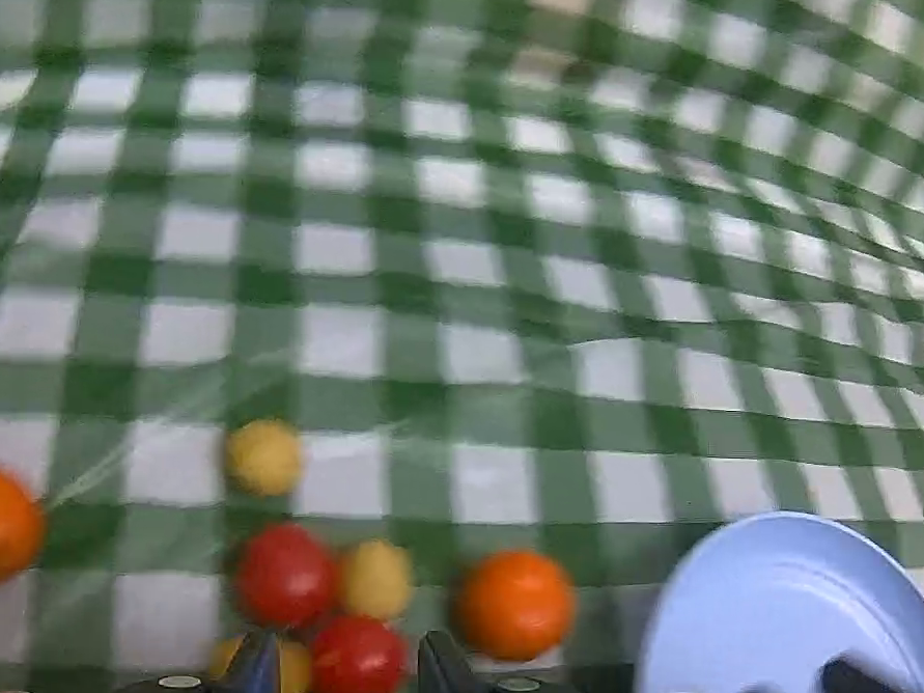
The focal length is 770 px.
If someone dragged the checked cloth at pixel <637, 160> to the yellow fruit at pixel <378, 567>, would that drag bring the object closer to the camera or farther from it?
Closer

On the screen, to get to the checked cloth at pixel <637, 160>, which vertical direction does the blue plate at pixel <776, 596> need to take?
Up

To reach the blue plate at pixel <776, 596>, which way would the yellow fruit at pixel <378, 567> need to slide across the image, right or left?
Right

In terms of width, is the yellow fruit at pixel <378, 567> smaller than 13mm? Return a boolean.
False

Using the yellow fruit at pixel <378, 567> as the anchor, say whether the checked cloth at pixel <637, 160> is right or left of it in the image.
Right

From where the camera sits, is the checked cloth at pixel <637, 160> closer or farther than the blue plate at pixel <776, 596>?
Farther

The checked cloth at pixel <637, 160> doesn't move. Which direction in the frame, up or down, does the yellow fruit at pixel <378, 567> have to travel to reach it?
Up

